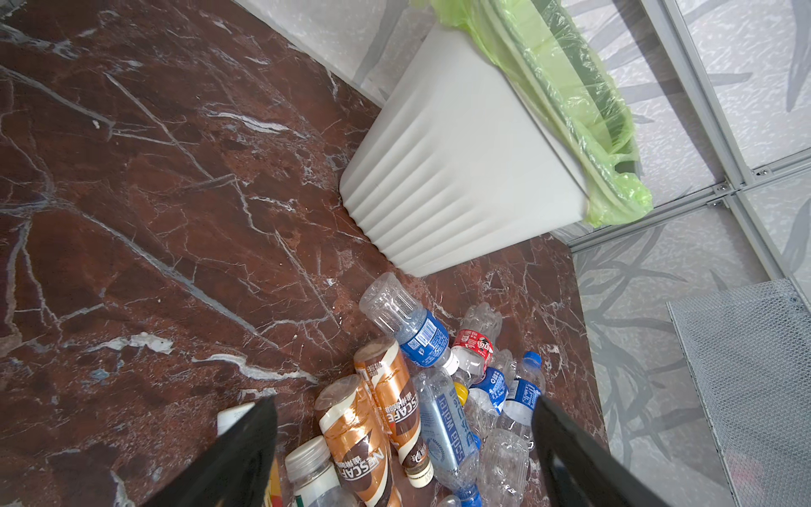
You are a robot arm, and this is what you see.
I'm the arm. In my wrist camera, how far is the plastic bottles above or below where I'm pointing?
down by 19.5 centimeters
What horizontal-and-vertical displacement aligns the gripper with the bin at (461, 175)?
right by 5.9 centimeters, up by 2.6 centimeters
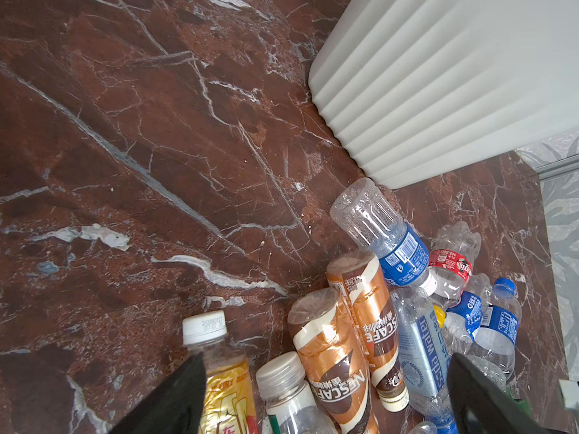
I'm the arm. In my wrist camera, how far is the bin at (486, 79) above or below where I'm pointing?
up by 8.2 centimeters
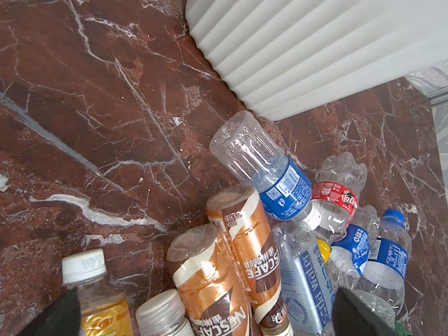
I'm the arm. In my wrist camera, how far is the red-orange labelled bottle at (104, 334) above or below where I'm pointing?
down by 10.7 centimeters
